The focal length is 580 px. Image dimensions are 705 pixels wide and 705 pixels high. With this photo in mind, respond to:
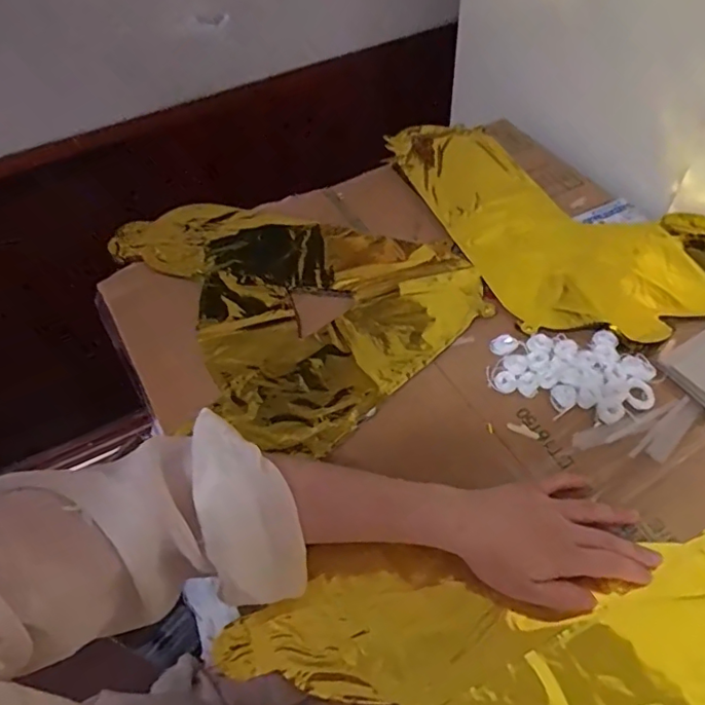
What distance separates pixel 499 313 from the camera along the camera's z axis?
58.2 centimetres

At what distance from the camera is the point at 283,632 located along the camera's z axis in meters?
0.42

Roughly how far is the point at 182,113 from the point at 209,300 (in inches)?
18.69

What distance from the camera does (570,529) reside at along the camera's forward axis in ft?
1.38

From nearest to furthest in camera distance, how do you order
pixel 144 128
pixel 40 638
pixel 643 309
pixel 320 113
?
pixel 40 638 → pixel 643 309 → pixel 144 128 → pixel 320 113

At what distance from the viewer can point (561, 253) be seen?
63.2cm

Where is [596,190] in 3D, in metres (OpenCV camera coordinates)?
(0.300, -0.199, 0.715)

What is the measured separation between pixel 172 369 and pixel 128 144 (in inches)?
22.20

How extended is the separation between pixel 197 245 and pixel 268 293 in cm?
11.7

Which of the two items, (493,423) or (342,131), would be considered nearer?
(493,423)

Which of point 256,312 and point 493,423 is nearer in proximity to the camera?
point 493,423

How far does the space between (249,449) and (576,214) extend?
494 mm

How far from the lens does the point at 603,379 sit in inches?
20.67

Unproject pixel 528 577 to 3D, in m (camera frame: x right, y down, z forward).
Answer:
(0.125, 0.159, 0.411)

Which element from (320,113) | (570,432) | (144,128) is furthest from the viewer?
(320,113)

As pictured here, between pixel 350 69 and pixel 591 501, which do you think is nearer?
pixel 591 501

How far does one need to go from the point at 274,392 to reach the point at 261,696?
27.3 cm

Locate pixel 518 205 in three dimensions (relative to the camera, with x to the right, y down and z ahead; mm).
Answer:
(197, -175, 692)

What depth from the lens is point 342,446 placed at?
50.4cm

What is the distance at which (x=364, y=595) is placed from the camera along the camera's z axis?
0.43 meters

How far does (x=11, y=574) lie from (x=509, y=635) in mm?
317

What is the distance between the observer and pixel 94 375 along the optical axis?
23.72 inches

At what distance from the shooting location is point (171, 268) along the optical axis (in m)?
0.64
